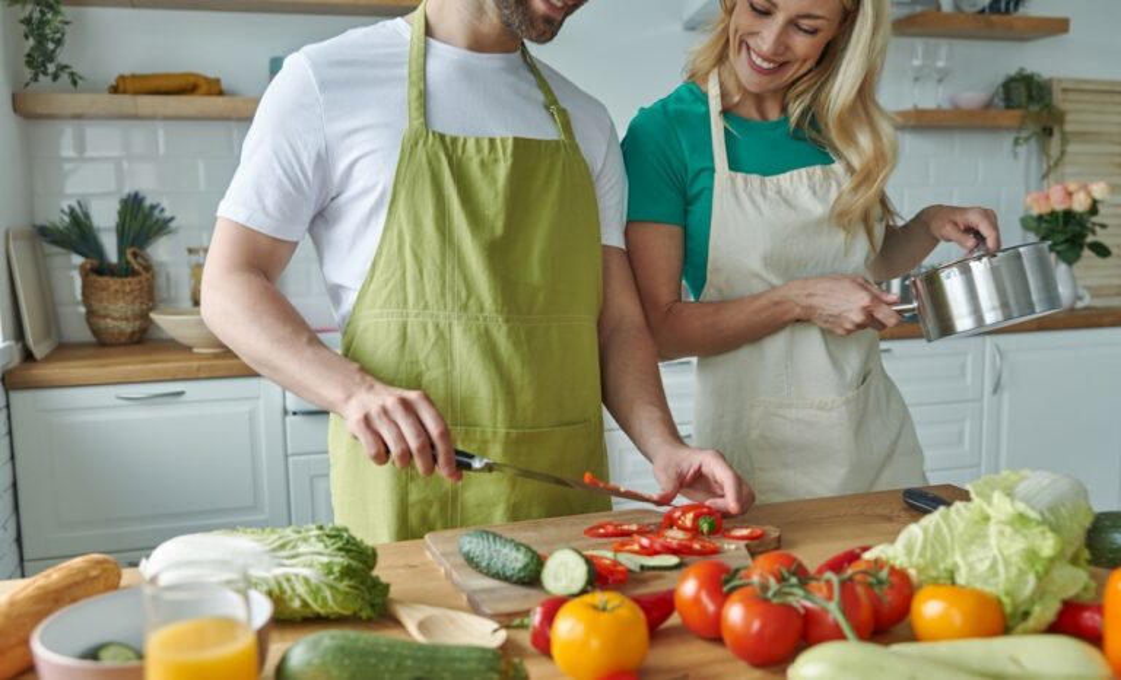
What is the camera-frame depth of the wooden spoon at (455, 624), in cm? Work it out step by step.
Edge pixels: (391, 614), (507, 634)
Physical span across the view ≈ 11.9 cm
Apparent span = √((507 - 391)² + (634 - 614)²) = 118 px
Focal length ≈ 1050 px
Depth = focal length × physical span / apparent span = 1050 × 11.9 / 118 = 105.9 cm
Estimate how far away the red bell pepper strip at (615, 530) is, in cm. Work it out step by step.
Edge pixels: (584, 529), (655, 529)
Physical span across the view ≈ 9.1 cm
Apparent span = 655 - 584 = 71 px
Depth = focal length × physical span / apparent span = 1050 × 9.1 / 71 = 134.6 cm
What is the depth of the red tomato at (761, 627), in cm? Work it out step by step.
Edge pixels: (720, 627), (804, 627)
Physical span across the view ≈ 7.7 cm
Apparent span = 804 - 720 = 84 px
Depth = focal length × physical span / apparent span = 1050 × 7.7 / 84 = 96.2 cm
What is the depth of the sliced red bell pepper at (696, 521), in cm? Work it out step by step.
Edge pixels: (663, 514), (723, 526)
Physical span across the view ≈ 7.8 cm
Apparent span = √((723 - 663)² + (526 - 514)²) = 61 px
Depth = focal length × physical span / apparent span = 1050 × 7.8 / 61 = 134.3 cm
